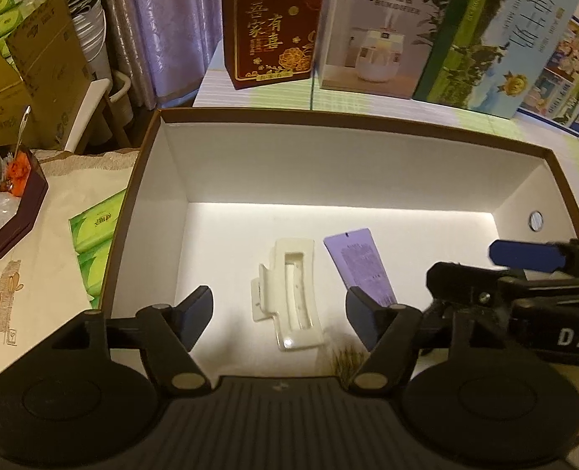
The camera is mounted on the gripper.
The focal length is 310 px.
### Please tell me the depth of the lilac tube at (360,271) as seen from the camera.
Options: 25.0 cm | 47.8 cm
25.0 cm

### does the green milk carton at (492,35) exceed 20 cm in distance from the camera
Options: No | Yes
Yes

### How far does the green milk carton at (492,35) sit from the white humidifier carton at (383,31)?
Options: 26.6 cm | 14.9 cm | 4.7 cm | 8.4 cm
14.9 cm

### Compute the depth of the open brown-rimmed box at (354,123) in camera coordinates.
Options: 12.5 cm | 19.5 cm
19.5 cm

### Guess how far the dark red carton at (273,20) is from the lens.
Options: 61.4 cm | 28.6 cm
28.6 cm

